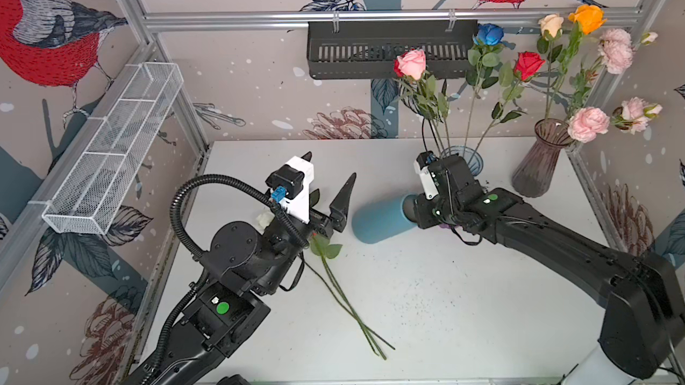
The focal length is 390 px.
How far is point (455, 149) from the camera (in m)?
0.93
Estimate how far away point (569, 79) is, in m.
0.95
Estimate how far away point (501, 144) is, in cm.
126.8
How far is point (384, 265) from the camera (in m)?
0.97
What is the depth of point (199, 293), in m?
0.52
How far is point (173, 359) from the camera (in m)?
0.45
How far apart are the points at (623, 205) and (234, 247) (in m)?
1.03
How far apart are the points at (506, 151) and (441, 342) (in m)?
0.64
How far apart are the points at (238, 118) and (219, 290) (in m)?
0.82
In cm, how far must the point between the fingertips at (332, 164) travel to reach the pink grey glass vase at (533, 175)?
69.2
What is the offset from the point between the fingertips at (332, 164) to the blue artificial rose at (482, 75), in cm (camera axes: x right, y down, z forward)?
31.0, -20.8, 26.9
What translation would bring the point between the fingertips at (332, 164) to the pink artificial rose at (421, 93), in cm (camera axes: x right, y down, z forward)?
17.0, -16.1, 24.3
